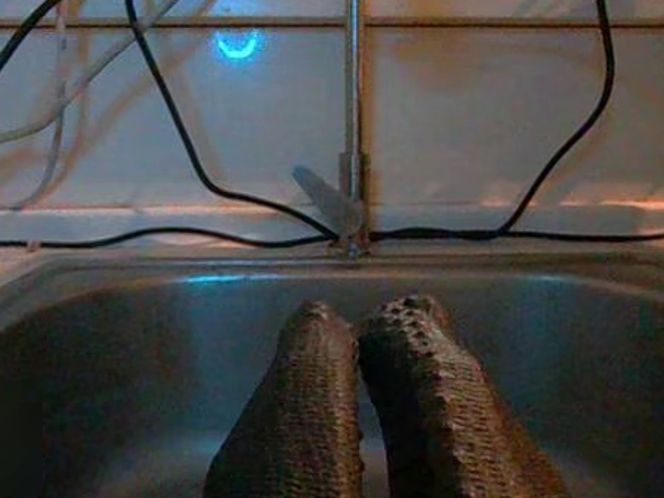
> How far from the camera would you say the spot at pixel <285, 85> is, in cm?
51.9 centimeters
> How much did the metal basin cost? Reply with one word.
Unknown
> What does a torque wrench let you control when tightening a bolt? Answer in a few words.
How tightly it's turned
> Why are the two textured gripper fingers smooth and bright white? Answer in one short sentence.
They aren't smooth and white; they look rough and brownish.
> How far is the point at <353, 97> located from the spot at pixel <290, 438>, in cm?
45.9 centimeters
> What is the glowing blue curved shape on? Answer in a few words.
On the pale wall
